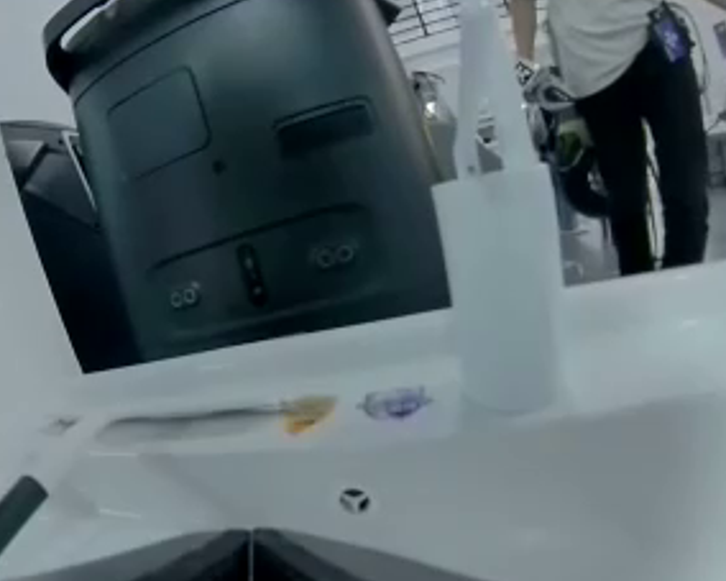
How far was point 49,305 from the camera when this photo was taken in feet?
1.19

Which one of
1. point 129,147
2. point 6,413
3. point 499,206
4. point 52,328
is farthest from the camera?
point 129,147

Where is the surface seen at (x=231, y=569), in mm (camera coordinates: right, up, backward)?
(-30, -71, -79)

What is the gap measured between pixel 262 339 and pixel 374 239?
204mm

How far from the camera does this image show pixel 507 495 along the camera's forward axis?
180 mm

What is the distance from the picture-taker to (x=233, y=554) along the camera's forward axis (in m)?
0.08

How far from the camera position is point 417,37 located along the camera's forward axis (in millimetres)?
4770

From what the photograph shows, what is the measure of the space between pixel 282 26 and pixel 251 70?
0.07m

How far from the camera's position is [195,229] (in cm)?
50.0

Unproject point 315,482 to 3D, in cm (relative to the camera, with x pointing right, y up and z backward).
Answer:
(-2.2, -10.3, -19.3)

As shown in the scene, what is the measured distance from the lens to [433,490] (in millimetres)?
184

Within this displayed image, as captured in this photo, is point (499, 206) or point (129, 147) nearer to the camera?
point (499, 206)

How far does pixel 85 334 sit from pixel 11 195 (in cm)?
45.9

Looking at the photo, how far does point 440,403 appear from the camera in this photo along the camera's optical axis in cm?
21.0

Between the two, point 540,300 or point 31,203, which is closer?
point 540,300

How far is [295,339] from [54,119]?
1.05 metres

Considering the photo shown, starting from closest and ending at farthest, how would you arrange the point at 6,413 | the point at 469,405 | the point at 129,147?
the point at 469,405
the point at 6,413
the point at 129,147

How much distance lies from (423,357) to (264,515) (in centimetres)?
14.3

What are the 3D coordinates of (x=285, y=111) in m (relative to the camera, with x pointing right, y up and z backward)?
(-0.090, 0.230, -0.472)

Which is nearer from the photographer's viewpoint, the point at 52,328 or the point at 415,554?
the point at 415,554

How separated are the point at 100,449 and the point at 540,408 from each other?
0.29m

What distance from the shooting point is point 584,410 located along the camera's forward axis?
0.578 feet

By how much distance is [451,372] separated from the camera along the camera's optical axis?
0.776ft
